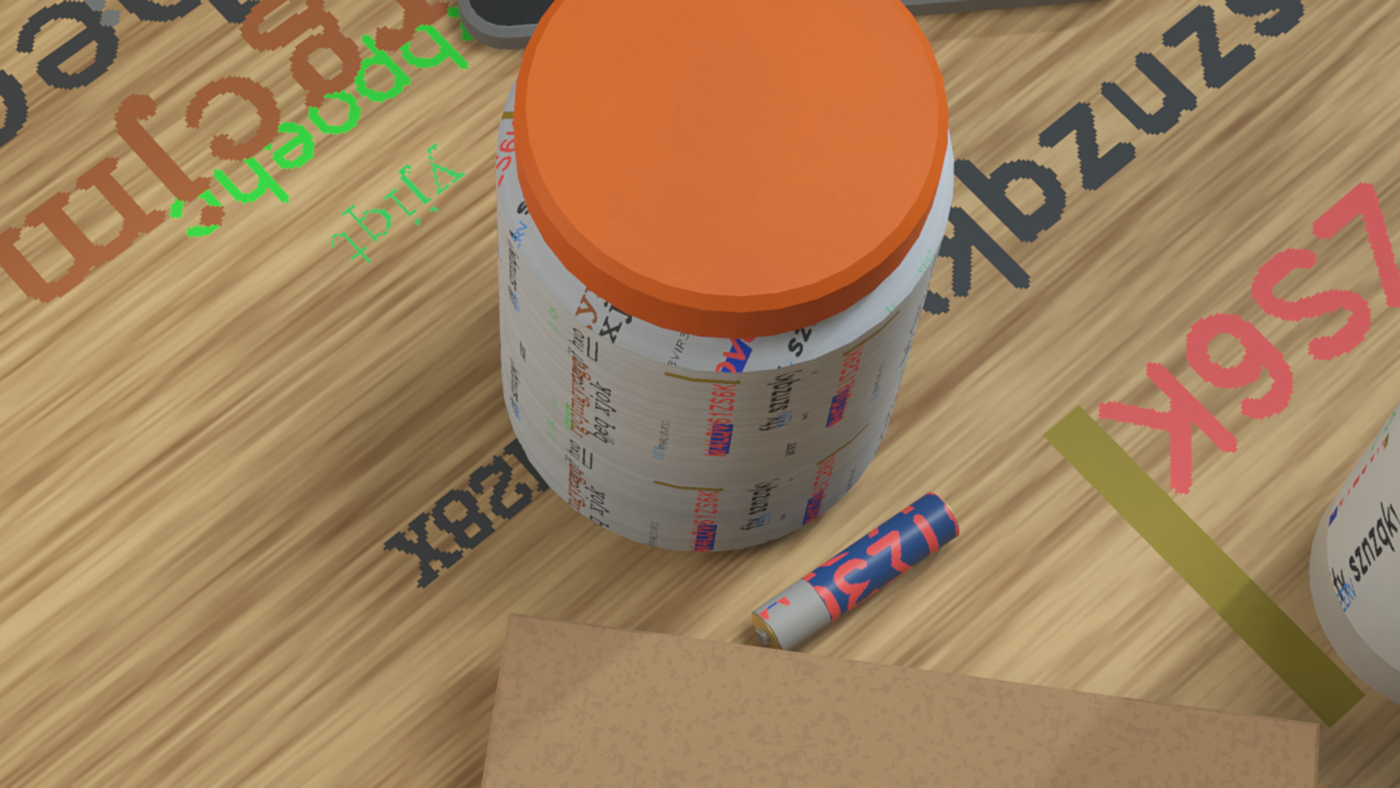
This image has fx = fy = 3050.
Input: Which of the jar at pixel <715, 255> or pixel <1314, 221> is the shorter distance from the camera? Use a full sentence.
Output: From the camera's viewpoint, the closer of the jar at pixel <715, 255> and pixel <1314, 221> is the jar at pixel <715, 255>.
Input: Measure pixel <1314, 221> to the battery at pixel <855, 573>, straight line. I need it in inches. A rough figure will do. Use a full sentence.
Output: The distance separating pixel <1314, 221> and the battery at pixel <855, 573> is roughly 5in.
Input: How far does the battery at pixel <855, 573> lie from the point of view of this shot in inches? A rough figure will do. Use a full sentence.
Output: The camera is separated from the battery at pixel <855, 573> by 23in.
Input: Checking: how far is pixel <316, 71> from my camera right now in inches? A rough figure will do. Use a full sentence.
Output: The distance between the lens and pixel <316, 71> is 25in.
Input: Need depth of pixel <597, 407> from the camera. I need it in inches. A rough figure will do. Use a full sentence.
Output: Pixel <597, 407> sits 21in from the camera.
